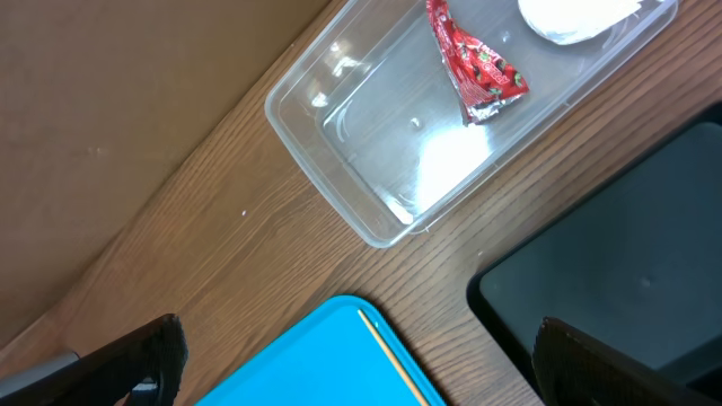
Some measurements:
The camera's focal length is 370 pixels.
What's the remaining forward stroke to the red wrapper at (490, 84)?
The fingertips would come level with the red wrapper at (490, 84) after a forward move of 30.4 cm.
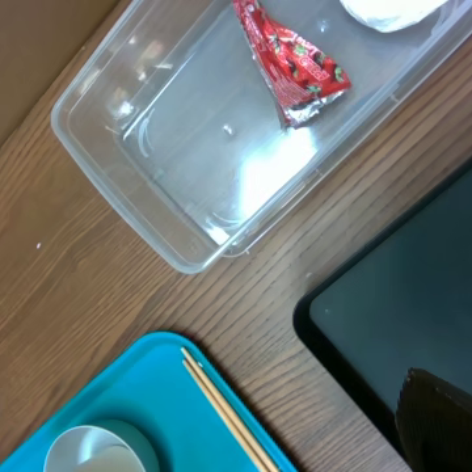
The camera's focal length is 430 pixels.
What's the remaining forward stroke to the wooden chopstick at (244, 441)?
The fingertips would come level with the wooden chopstick at (244, 441) after a forward move of 21.2 cm.
